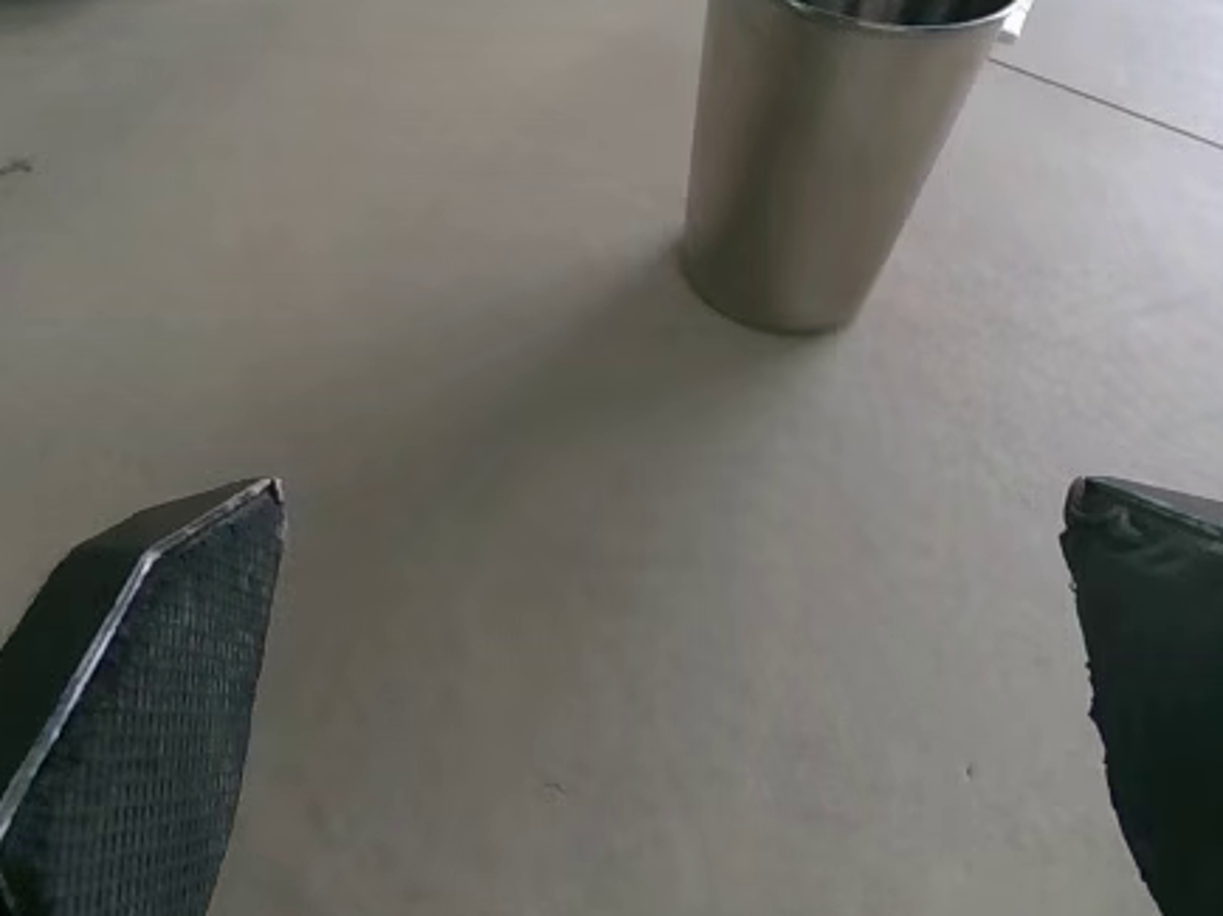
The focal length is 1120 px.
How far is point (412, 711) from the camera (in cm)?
17.5
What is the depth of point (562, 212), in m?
0.260
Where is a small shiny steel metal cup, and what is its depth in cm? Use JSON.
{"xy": [841, 105], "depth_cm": 19.8}
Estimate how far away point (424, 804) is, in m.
0.165
